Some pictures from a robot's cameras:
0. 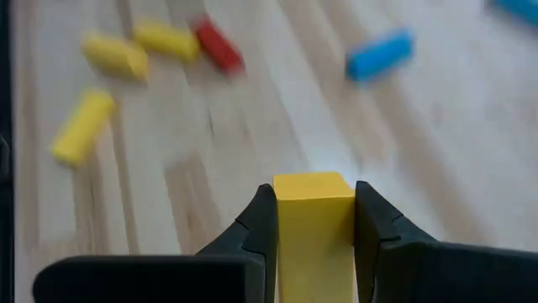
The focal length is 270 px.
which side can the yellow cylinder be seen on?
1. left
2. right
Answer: 1
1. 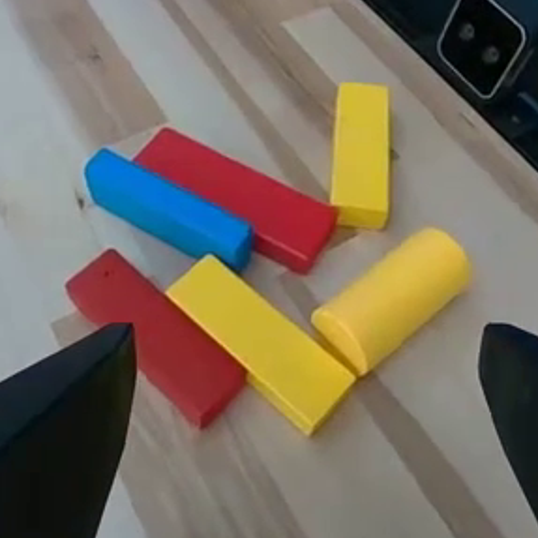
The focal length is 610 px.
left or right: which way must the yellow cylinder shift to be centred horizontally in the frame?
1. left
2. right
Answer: 1
